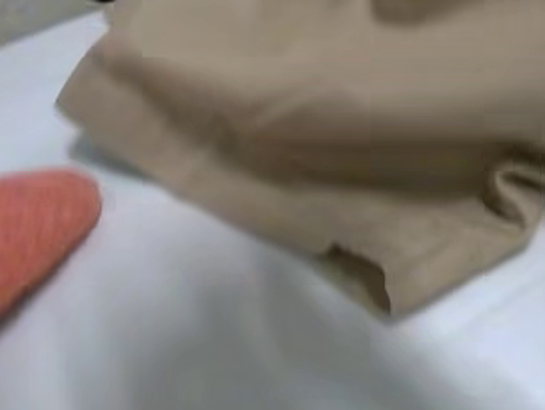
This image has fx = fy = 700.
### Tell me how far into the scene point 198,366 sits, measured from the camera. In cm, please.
Roughly 22.1 centimetres from the viewpoint.

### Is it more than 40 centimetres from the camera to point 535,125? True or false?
false

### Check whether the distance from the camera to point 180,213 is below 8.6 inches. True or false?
false

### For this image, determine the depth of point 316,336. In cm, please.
It's roughly 21.8 centimetres from the lens.

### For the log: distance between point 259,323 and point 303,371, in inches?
It's about 1.0 inches.

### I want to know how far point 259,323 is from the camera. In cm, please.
Looks like 22.8 centimetres.

